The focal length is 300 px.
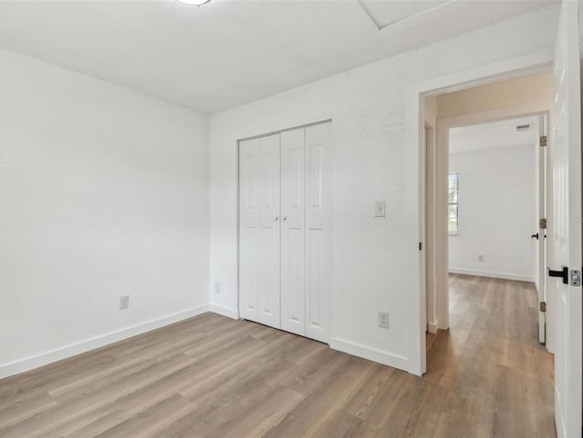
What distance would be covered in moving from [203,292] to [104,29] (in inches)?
106

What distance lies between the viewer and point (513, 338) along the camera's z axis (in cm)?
291

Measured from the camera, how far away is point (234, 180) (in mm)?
3444

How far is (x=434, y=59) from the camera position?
7.15ft

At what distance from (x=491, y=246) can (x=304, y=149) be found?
15.8ft

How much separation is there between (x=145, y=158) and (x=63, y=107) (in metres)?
0.76

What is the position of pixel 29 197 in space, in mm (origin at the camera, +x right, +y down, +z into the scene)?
(-2001, -161, 2266)

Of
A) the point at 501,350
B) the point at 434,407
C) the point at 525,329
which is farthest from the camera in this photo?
the point at 525,329

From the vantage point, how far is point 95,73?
2.56 m

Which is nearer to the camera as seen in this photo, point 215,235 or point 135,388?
point 135,388

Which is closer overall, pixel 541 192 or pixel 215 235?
pixel 541 192

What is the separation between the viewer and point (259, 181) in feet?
10.8

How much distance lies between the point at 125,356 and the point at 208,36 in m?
2.56

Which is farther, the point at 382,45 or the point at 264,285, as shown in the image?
the point at 264,285

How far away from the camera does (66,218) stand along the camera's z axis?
2.46 m

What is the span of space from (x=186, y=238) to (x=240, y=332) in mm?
1214

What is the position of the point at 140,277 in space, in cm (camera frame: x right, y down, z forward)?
(-150, 57, 297)

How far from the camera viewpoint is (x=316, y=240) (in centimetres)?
285

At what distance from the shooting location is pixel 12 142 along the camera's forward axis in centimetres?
219

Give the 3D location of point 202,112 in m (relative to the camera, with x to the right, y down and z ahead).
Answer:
(-1.06, -1.26, 3.58)

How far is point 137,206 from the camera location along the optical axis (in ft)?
9.68

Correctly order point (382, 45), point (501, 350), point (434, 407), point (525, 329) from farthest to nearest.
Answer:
point (525, 329) > point (501, 350) > point (382, 45) > point (434, 407)

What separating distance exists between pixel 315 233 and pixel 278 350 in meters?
1.08
